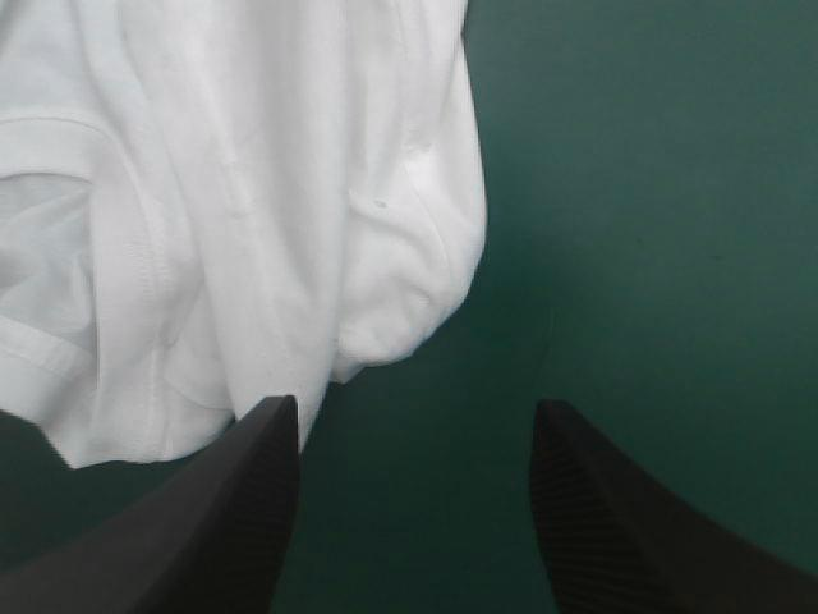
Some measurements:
Query: How far must I translate sideways so my jaws align with the white cloth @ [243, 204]? [m] Number only. Use signs: + is right.
Result: -0.056
Query: Moving forward 0.2m along where it's aimed, does the hand stay short of the white cloth?
Result: No
Query: My hand camera: how far up or down to the white cloth from my aim? [m] Number only. Count down as positive.
Result: -0.022
